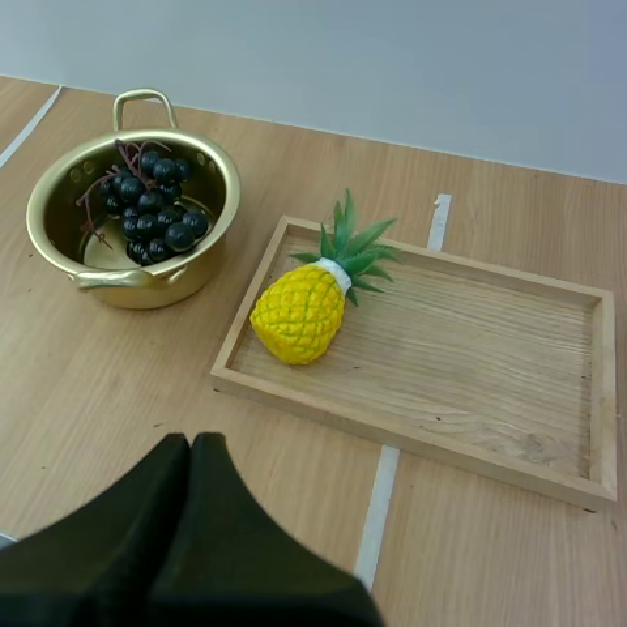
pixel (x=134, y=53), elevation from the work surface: 5.5 cm.
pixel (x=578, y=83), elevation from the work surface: 8.7 cm.
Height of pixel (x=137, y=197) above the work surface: 5.5 cm.
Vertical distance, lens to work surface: 34.3 cm.
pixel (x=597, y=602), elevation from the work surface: 0.0 cm.
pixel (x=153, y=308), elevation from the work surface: 0.0 cm.
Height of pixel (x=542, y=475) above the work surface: 2.3 cm.
